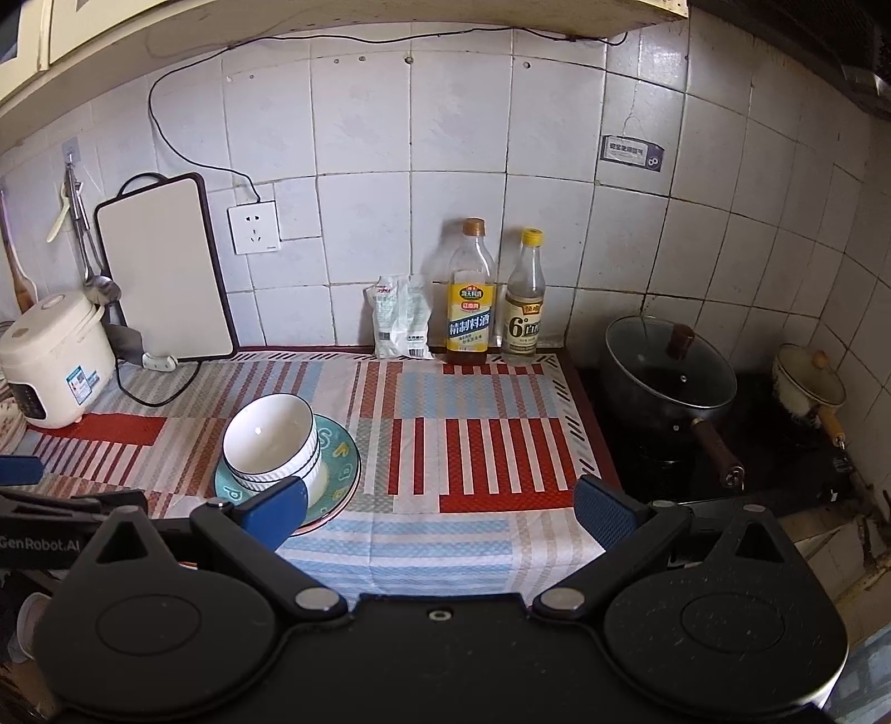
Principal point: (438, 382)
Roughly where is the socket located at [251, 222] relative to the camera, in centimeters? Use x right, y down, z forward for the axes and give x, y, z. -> (-32.2, -28.3, 62.3)
